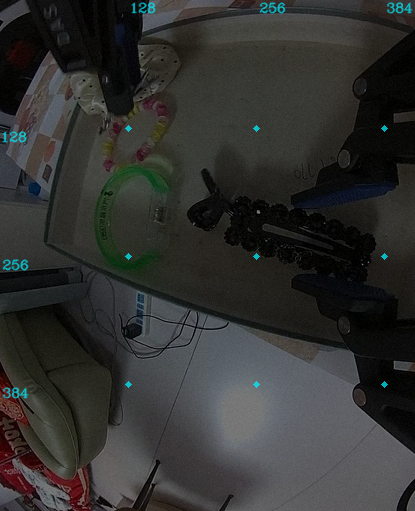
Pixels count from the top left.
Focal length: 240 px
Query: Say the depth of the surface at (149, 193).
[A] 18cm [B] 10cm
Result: A
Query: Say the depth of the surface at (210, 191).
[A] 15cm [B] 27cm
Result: A
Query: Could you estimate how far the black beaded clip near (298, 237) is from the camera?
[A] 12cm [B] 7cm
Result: A
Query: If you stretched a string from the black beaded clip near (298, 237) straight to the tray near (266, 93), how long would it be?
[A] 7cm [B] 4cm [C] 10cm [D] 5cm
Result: C
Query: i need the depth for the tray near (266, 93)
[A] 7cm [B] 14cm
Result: B
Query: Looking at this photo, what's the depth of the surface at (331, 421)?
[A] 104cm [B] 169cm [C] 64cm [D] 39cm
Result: C
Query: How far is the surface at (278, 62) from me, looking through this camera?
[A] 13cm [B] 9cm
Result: A
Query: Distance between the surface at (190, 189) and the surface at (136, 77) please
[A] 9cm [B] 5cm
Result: A
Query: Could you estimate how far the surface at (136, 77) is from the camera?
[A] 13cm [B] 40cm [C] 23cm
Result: A
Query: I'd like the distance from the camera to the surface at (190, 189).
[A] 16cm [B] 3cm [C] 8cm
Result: A
